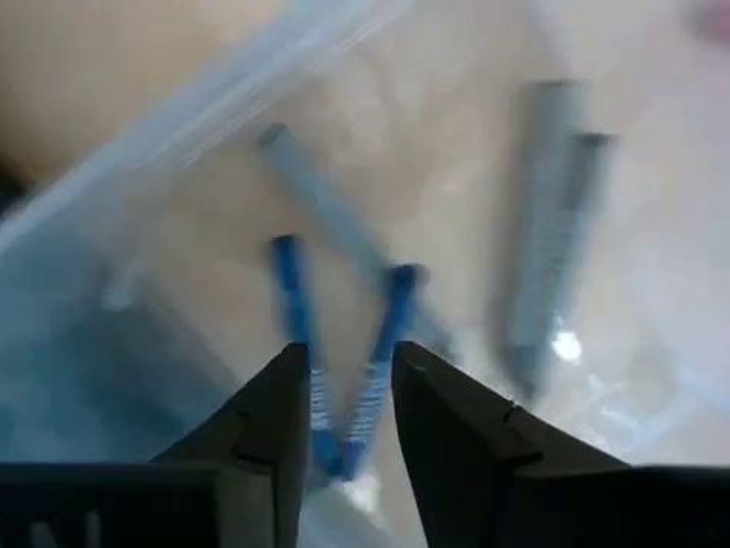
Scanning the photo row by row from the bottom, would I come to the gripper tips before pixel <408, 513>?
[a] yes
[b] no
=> b
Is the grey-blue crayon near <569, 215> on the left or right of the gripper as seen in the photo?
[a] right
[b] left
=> a
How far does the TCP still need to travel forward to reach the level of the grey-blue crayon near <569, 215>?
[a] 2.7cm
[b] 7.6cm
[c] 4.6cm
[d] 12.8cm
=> c
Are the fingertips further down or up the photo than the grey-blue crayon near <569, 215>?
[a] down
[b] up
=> a
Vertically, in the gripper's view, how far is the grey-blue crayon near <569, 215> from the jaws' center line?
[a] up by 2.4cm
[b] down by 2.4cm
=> a
